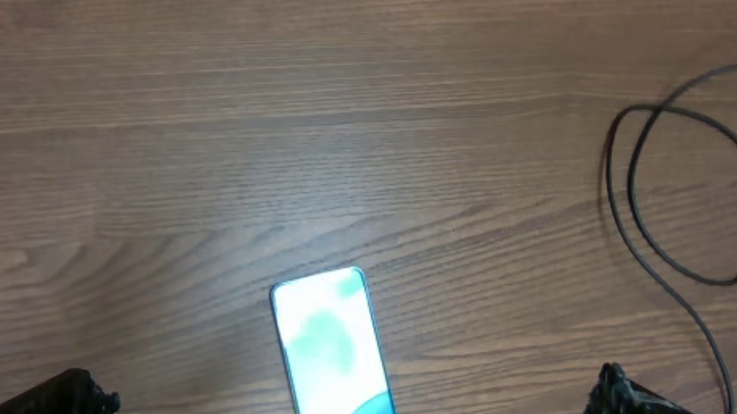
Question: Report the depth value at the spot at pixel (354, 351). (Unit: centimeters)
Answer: 40.4 centimeters.

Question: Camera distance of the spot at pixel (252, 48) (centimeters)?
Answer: 43.7 centimeters.

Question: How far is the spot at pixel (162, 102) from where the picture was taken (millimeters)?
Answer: 407 millimeters.

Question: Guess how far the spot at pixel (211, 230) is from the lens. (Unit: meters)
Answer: 0.399 meters.

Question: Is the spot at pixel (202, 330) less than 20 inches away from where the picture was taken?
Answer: Yes.

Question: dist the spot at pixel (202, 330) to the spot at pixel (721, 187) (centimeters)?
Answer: 54.2 centimeters.

